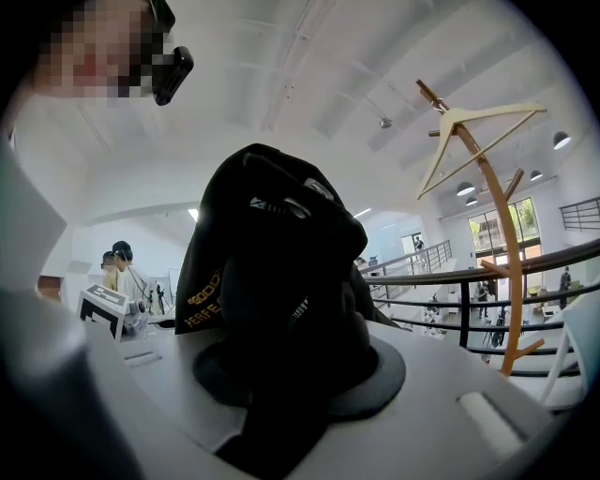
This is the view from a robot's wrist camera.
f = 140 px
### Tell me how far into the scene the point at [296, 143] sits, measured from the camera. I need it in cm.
Approximately 209.6 centimeters.

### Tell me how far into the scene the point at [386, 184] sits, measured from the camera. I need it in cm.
Approximately 306.4 centimeters.

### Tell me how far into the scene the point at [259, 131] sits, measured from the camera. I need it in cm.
Approximately 184.0 centimeters.

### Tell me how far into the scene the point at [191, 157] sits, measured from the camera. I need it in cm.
Approximately 140.0 centimeters.

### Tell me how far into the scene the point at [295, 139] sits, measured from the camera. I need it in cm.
Approximately 210.2 centimeters.

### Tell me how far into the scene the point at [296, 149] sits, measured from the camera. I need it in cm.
Approximately 207.6 centimeters.

